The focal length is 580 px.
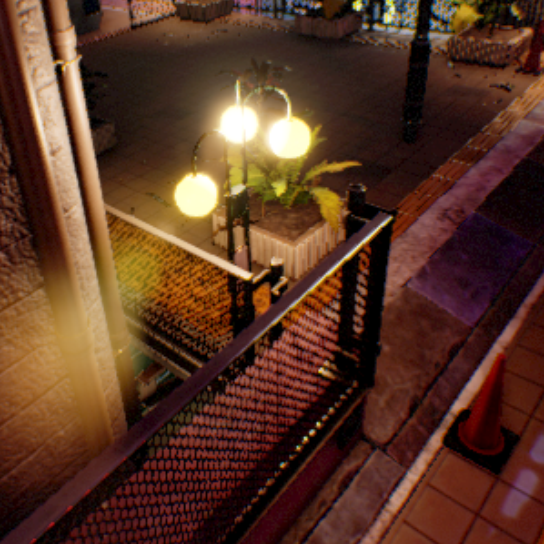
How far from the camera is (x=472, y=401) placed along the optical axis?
16.3 feet

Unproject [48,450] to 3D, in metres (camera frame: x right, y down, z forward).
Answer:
(-1.61, 1.25, 4.09)

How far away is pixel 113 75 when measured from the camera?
10.9 metres

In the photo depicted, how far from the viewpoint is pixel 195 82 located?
409 inches

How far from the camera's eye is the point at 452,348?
17.5 ft

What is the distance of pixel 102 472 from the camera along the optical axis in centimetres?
177

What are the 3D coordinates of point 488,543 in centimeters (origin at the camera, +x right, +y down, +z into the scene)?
(130, 165, 411)

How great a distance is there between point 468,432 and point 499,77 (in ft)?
24.6

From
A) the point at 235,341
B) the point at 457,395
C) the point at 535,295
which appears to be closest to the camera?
the point at 235,341

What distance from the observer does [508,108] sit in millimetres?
9087

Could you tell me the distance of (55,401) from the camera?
13.0 ft

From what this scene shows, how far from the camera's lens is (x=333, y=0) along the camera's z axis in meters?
11.4

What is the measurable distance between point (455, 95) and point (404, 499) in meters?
7.12

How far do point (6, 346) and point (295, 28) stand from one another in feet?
35.4

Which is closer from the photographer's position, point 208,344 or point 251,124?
point 251,124

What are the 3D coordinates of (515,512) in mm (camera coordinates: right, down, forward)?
(1526, 1517, 4282)

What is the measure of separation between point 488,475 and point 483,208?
3.26m

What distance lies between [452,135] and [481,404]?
4988 mm

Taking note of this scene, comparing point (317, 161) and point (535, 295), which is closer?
point (535, 295)

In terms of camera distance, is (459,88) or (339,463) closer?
(339,463)

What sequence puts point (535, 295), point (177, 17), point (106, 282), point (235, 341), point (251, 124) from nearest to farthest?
point (235, 341), point (251, 124), point (106, 282), point (535, 295), point (177, 17)

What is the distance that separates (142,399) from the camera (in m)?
5.70

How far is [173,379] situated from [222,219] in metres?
1.72
